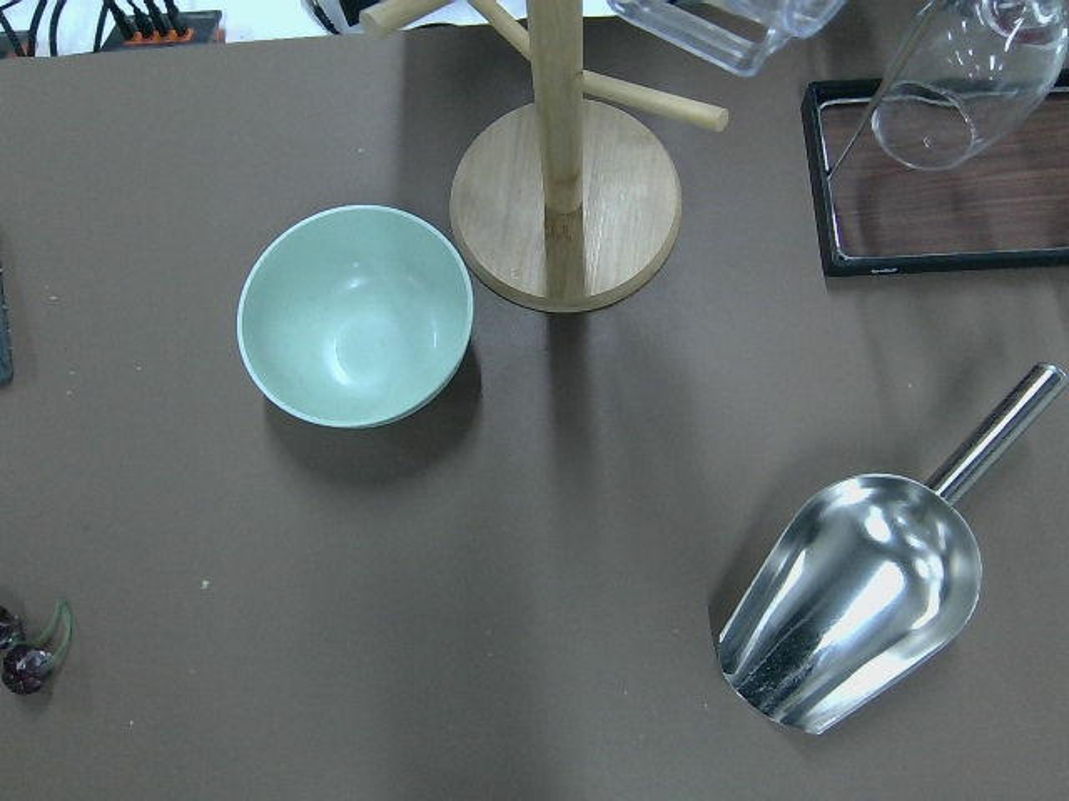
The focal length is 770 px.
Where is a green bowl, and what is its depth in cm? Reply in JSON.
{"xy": [354, 319], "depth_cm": 48.3}
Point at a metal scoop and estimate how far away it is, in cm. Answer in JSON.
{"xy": [854, 601], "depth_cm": 41.4}
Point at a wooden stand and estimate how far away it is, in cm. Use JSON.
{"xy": [568, 201], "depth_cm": 47.9}
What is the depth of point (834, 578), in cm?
41.8
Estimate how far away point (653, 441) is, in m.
0.465
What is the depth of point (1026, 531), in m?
0.440
